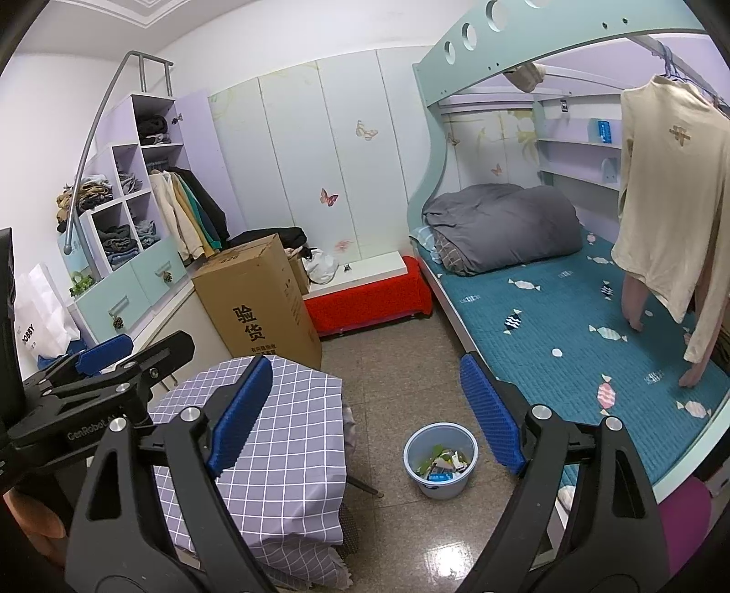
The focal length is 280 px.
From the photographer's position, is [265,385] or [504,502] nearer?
[265,385]

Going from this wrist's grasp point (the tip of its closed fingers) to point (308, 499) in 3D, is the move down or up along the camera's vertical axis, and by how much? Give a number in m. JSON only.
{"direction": "down", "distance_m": 0.318}

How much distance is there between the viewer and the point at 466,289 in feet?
4.205

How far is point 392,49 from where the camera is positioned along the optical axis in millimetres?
1385

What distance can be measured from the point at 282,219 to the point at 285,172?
32.6cm

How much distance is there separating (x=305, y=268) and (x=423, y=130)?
119.9 cm

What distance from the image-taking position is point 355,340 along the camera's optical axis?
1.840m

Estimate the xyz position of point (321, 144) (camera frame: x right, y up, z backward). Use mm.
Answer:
(-289, 883, -1659)

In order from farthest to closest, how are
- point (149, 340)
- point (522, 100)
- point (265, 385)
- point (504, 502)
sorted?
point (522, 100) → point (149, 340) → point (504, 502) → point (265, 385)

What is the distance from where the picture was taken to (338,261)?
6.612 feet

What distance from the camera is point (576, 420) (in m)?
0.541

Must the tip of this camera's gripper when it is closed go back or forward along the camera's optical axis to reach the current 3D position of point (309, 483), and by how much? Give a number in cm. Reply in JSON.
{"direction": "forward", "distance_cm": 24.7}

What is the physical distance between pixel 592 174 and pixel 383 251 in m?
1.571

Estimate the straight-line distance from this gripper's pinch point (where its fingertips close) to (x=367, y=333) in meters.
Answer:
1.773

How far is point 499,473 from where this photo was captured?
0.821 m

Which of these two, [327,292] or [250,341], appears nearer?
[250,341]

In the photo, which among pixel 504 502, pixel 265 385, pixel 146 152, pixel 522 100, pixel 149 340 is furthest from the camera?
pixel 522 100

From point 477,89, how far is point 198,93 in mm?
1768

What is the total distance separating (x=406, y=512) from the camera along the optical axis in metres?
0.787

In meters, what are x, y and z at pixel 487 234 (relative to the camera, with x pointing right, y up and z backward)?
(0.602, 0.236, -1.301)

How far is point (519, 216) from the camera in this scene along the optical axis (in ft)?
4.193

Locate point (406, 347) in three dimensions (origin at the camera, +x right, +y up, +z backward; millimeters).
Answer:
(241, -399, -1661)

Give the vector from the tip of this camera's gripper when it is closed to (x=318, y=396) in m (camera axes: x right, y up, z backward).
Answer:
(-0.103, -0.207, -0.432)

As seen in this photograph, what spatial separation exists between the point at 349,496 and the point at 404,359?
33.59 inches

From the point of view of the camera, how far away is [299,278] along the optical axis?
5.555 ft

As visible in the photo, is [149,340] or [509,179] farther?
[509,179]

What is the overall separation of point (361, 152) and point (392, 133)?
240mm
